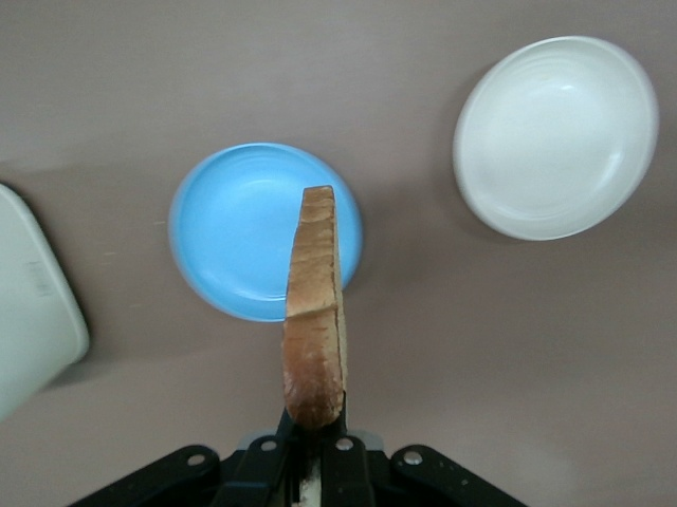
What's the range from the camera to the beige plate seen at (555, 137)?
43 cm

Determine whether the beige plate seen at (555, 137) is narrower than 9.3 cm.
No

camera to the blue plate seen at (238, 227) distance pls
46 cm

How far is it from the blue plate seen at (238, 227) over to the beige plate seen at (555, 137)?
36 cm

